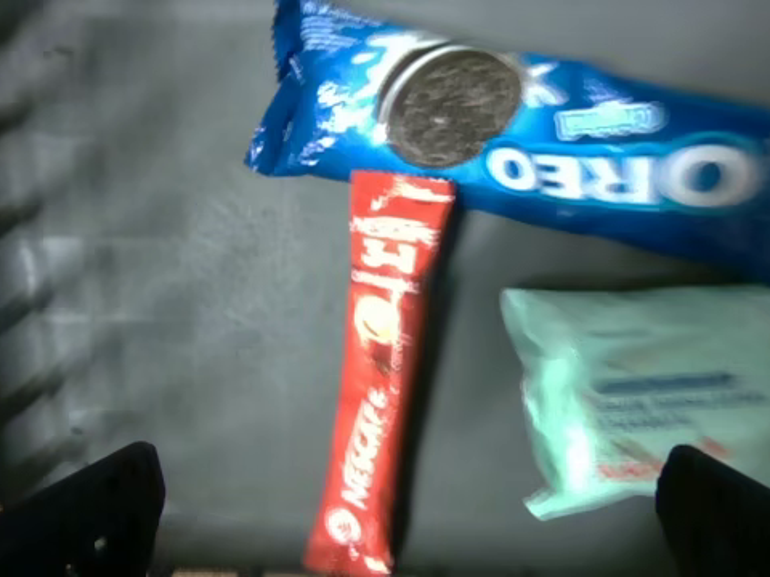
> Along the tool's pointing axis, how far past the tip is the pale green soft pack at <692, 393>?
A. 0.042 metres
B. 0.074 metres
B. 0.074 metres
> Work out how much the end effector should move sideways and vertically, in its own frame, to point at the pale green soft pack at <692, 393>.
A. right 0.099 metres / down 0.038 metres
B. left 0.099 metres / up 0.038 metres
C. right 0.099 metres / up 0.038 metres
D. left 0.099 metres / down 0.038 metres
A. right 0.099 metres / down 0.038 metres
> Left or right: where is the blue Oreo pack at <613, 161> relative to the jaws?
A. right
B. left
A. right
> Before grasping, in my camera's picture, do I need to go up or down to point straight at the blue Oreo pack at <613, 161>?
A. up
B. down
A. up
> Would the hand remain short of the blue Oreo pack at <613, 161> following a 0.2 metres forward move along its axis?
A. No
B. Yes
A. No
